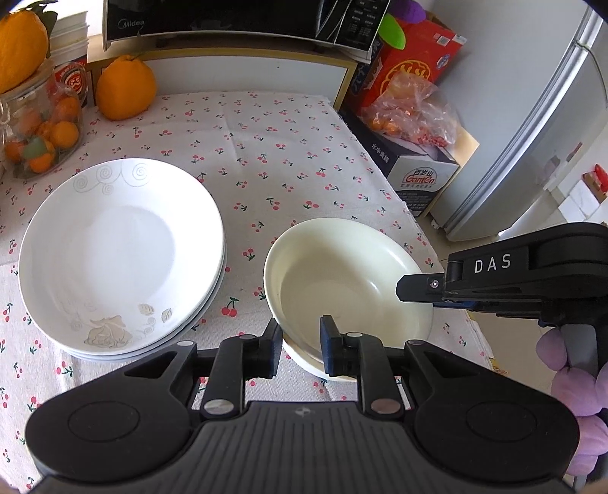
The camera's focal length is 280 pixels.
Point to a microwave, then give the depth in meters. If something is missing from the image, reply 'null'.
236,19, 0.290 m
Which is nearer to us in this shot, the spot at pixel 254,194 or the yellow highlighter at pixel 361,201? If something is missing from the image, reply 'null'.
null
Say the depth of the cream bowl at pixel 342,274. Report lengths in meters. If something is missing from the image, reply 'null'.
0.202 m
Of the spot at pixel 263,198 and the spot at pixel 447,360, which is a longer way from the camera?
the spot at pixel 263,198
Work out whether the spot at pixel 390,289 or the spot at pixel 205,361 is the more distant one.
the spot at pixel 390,289
